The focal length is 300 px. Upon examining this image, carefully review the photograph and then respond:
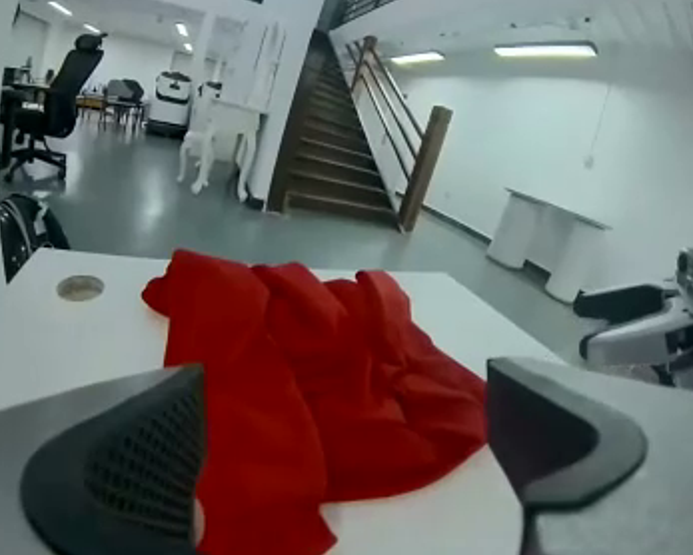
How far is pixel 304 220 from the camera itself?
239.3 centimetres

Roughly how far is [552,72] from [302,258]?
3433 mm

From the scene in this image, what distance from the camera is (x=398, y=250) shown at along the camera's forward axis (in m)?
2.40

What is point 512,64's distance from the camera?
2902 mm

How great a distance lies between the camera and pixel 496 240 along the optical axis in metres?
2.92

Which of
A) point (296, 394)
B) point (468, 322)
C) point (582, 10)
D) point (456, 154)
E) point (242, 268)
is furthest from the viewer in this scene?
point (456, 154)

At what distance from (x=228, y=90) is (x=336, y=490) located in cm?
437.8

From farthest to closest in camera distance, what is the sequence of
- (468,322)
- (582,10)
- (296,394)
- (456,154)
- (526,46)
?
1. (456,154)
2. (526,46)
3. (582,10)
4. (468,322)
5. (296,394)

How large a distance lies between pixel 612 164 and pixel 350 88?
3.57 m

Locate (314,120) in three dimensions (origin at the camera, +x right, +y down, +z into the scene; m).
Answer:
(-0.383, -1.815, 3.186)

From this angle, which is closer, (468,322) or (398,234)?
(468,322)

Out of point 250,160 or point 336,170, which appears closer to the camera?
point 250,160

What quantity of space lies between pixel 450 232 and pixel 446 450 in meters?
3.40

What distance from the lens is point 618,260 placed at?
2.20 meters

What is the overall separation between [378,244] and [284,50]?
5.620 feet

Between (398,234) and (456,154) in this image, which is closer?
(398,234)

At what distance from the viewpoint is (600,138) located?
7.279ft

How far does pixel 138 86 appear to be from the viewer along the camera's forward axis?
347.5 centimetres

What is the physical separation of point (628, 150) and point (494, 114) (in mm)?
1703

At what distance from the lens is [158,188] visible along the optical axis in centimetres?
208.4

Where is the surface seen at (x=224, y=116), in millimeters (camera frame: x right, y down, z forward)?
(-927, -1177, 1958)

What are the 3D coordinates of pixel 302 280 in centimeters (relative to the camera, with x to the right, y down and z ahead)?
(-5.2, 0.4, 35.5)

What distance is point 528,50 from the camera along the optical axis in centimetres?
234.3
